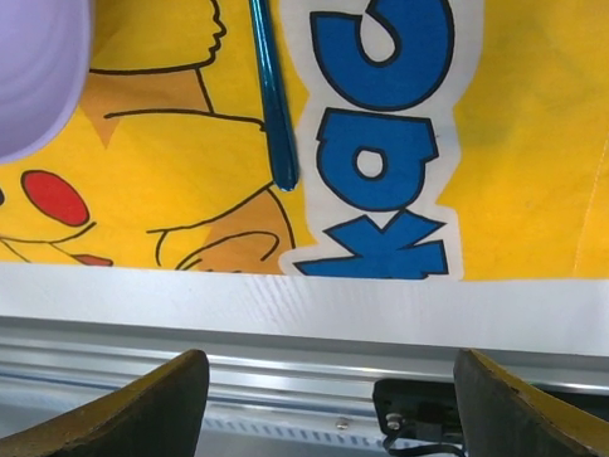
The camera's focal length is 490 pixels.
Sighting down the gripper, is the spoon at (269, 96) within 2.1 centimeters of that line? No.
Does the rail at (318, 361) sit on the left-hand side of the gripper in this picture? Yes.
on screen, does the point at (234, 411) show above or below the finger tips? In the picture, the point at (234, 411) is below the finger tips.
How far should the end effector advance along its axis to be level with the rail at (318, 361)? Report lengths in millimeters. The rail at (318, 361) is 89 millimeters ahead.
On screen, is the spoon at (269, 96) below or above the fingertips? In the frame, the spoon at (269, 96) is above the fingertips.
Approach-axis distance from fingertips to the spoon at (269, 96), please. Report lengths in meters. Approx. 0.080 meters.
